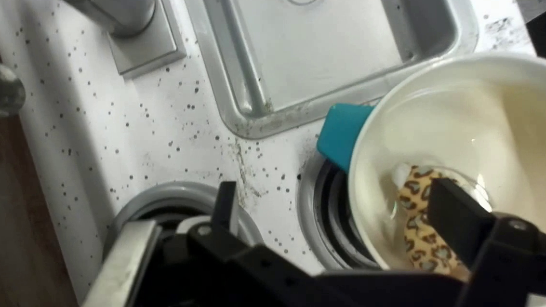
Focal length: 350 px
- camera range to the leopard-print soft toy at pixel [417, 204] (mm): 210
- the point at [172, 24] depth (from camera) (mm): 283
- dist the point at [108, 124] to the leopard-print soft toy at pixel [417, 204] (mm): 261
- the point at [337, 286] depth (mm): 89
- Euclidean the point at [172, 24]–the point at [366, 12] (mm): 178
- camera depth of the point at [452, 50] (mm): 247
- the point at [108, 124] depth from viewpoint (mm): 316
- distance camera to the point at [72, 89] (mm): 321
